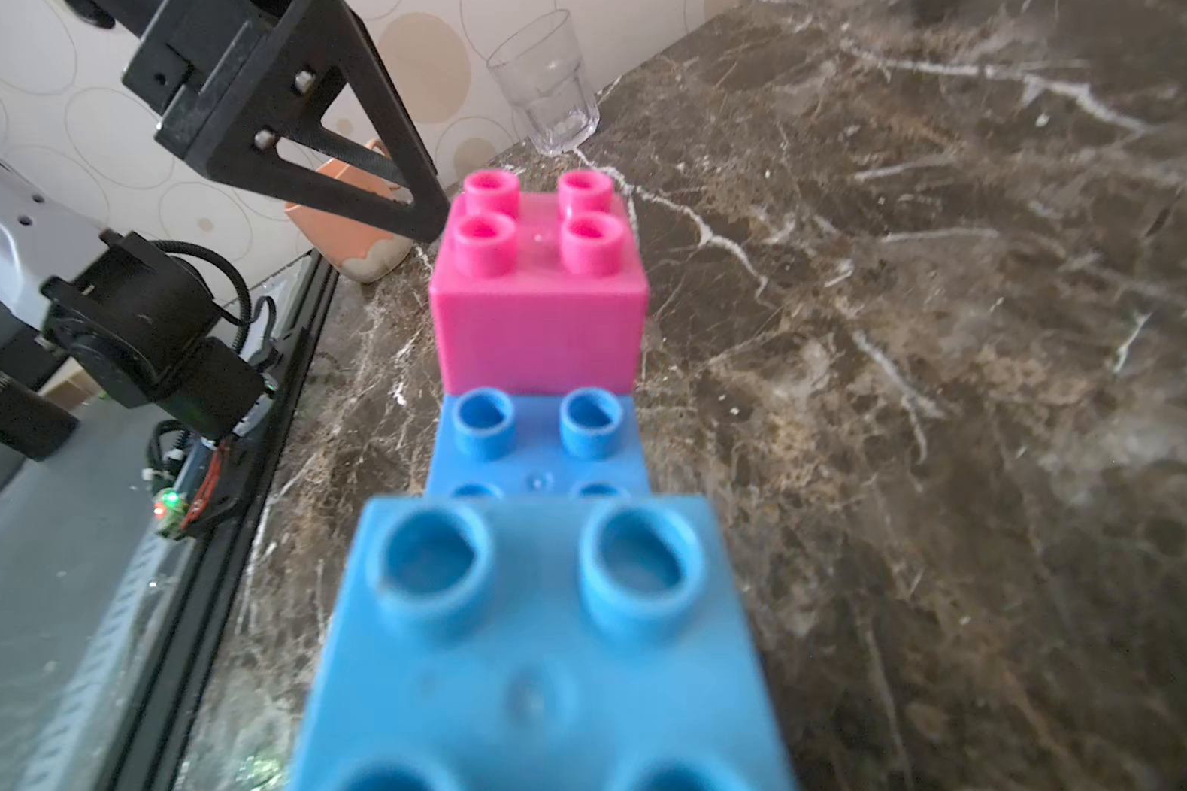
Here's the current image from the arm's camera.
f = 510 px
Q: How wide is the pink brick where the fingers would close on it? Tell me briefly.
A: The pink brick has a width of 3.1 centimetres.
